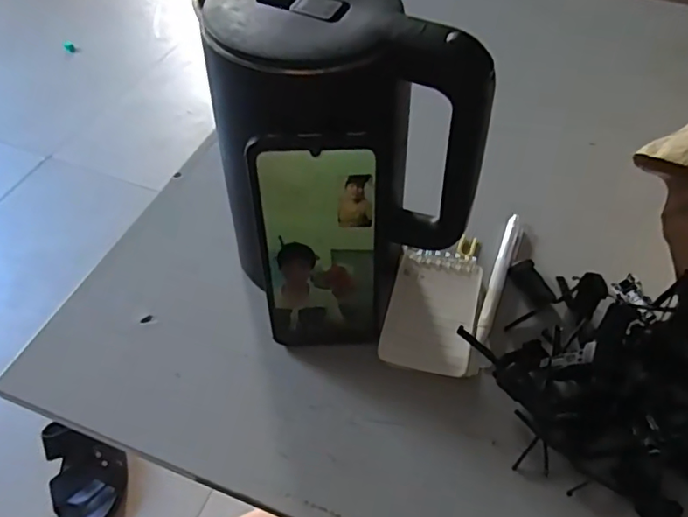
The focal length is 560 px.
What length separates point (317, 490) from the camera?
1.180 ft

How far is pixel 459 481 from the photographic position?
0.362 metres

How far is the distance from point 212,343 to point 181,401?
49 millimetres

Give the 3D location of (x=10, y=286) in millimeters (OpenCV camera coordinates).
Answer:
(-676, 58, 1156)

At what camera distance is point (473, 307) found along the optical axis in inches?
17.30

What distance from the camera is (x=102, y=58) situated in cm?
186.3

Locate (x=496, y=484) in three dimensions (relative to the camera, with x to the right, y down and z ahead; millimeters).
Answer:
(100, 148, 358)

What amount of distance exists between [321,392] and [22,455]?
804mm

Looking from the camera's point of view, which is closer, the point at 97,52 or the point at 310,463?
the point at 310,463

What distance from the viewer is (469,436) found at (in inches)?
15.01

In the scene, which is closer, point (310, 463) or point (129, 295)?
point (310, 463)

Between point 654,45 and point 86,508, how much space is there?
1064mm

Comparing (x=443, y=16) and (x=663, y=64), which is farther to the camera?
(x=443, y=16)

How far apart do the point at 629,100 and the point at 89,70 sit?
164.8 cm

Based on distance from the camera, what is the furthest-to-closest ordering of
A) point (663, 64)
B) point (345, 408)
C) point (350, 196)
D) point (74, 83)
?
point (74, 83) → point (663, 64) → point (345, 408) → point (350, 196)

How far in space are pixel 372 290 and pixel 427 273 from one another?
83 millimetres

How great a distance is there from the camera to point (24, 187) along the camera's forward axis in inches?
56.37

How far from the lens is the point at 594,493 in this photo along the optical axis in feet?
1.151

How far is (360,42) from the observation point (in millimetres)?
315

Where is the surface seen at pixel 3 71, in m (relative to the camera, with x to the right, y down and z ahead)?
(-1.035, -0.567, 1.764)

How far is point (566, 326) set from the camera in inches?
17.26

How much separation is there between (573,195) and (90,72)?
1603 millimetres

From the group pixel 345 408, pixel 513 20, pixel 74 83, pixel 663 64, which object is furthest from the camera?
pixel 74 83
